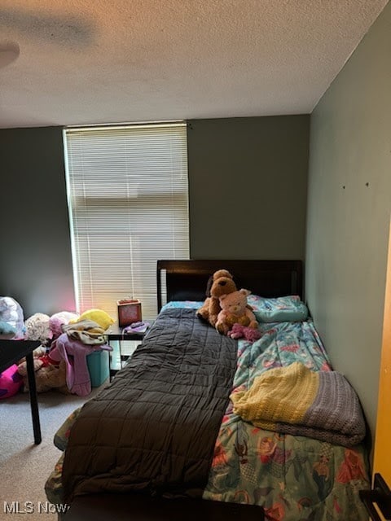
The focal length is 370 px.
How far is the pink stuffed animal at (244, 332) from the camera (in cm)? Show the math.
Edges: (229, 330), (260, 336)
True size ≈ 21.5 cm
Apparent size = √((260 - 229)² + (336 - 330)²) = 32 px
Distance from the camera = focal length · true size / apparent size = 370 · 21.5 / 32 = 248.6 cm
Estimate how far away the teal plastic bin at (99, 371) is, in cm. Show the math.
Edges: (97, 350), (100, 386)
True size ≈ 30.0 cm
Apparent size = √((100 - 97)² + (386 - 350)²) = 36 px
Distance from the camera = focal length · true size / apparent size = 370 · 30.0 / 36 = 308.3 cm
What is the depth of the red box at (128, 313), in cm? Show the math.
Edges: (124, 299), (124, 327)
True size ≈ 25.6 cm
Apparent size = 327 - 299 = 28 px
Distance from the camera = focal length · true size / apparent size = 370 · 25.6 / 28 = 338.3 cm
